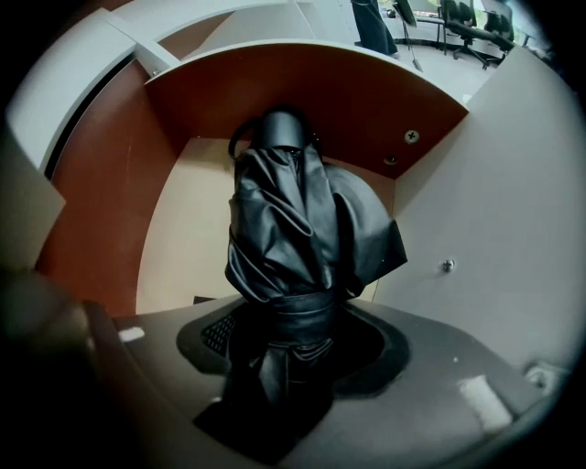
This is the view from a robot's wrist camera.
Prompt: How far do you reckon the folded black umbrella at column 284, row 220 is from the point at column 308, row 212, in meters? Number only.
Response: 0.013

Prompt: How far do you reckon the point at column 214, row 169 is from the point at column 377, row 245, in meters? Number only.
Response: 0.180

Prompt: How far do you reckon the point at column 356, row 215 is from the point at column 274, row 147, in meters? Number only.
Response: 0.060

Prompt: How far do you reckon the point at column 257, row 236 is from the point at column 303, row 225, in meters? Number only.
Response: 0.023

